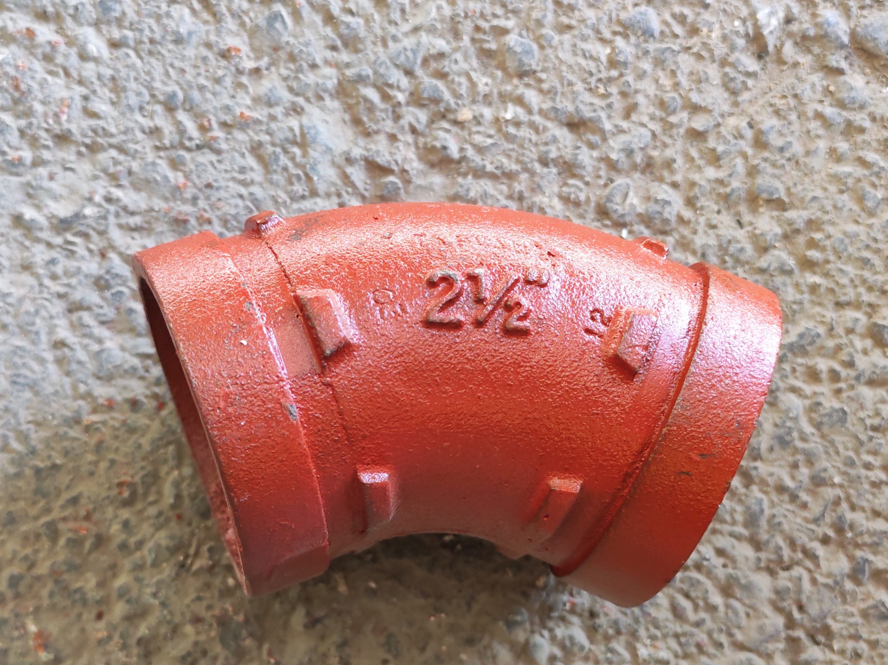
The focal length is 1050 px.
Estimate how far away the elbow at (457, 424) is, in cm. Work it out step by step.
Edges: (146, 322), (780, 342)
Actual span ≈ 13.6 cm
Apparent span = sqrt((780 - 146)^2 + (342 - 322)^2) = 634 px
Depth = focal length * actual span / apparent span = 1050 * 13.6 / 634 = 22.5 cm
